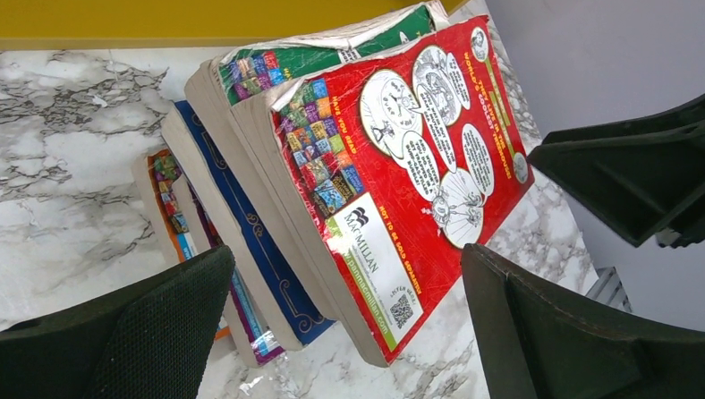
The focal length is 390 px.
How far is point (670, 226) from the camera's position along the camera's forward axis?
21.6 centimetres

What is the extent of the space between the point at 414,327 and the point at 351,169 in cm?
8.2

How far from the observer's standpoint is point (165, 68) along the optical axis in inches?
11.97

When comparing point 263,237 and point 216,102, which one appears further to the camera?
point 263,237

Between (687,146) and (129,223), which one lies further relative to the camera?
(129,223)

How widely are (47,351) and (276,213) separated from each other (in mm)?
117

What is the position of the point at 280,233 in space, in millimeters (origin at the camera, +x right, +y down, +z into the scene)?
(-34, 16, 183)

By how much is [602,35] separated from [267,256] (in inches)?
26.25

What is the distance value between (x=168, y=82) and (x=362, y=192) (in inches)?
8.43

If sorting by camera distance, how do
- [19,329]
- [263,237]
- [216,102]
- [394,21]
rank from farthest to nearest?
1. [394,21]
2. [263,237]
3. [216,102]
4. [19,329]

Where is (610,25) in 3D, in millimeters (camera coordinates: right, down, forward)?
(407, -275, 595)

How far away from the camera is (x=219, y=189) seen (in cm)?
20.0

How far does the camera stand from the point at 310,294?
0.632ft

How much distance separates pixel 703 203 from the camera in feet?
0.670

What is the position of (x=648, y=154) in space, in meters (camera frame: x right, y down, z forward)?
(0.165, -0.025, 0.209)

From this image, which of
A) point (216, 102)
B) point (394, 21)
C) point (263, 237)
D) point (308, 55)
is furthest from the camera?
point (394, 21)

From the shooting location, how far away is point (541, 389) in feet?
0.271

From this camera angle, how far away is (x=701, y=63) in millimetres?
528

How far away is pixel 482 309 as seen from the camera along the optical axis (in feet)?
0.401

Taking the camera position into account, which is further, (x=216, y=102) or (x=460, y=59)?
(x=460, y=59)

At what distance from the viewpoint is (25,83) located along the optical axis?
0.248 m

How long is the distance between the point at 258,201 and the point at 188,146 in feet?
0.175

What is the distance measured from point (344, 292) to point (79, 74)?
0.798 ft
